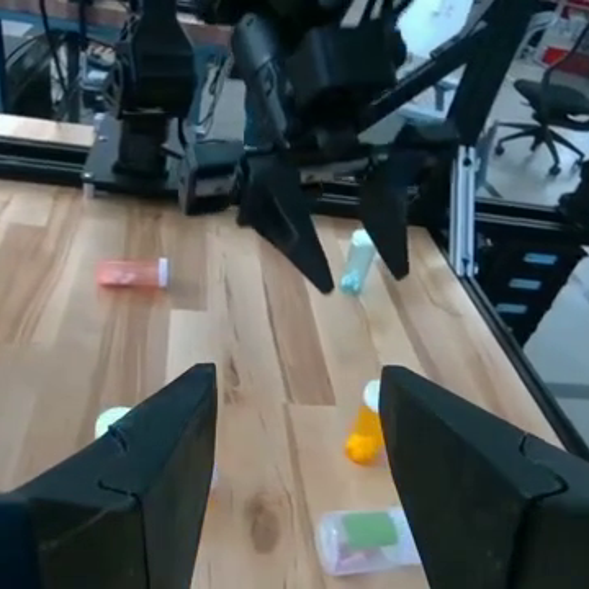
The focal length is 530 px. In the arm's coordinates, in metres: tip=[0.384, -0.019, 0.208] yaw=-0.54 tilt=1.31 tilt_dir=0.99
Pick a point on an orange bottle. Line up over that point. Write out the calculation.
Orange bottle: pixel (365, 427)
Spot straight below the gripper: below the picture
Gap right in the picture ~ 0.095 m
Gap up in the picture ~ 0.171 m
Picture right, in the arm's axes = (cos(yaw), sin(yaw)) = (cos(-0.54), sin(-0.54)) = (0.858, -0.514)
Picture up, in the arm's axes = (-sin(yaw), cos(yaw)) = (0.514, 0.858)
Move = gap right * picture right + gap up * picture up = 0.095 * (0.858, -0.514) + 0.171 * (0.514, 0.858) = (0.169, 0.098) m
New position = tip + move = (0.384, -0.019) + (0.169, 0.098) = (0.553, 0.079) m
Distance to move = sqrt(0.169**2 + 0.098**2) = 0.195 m
Lined up before the move (within 0.02 m)? 0.195 >= 0.02, so no
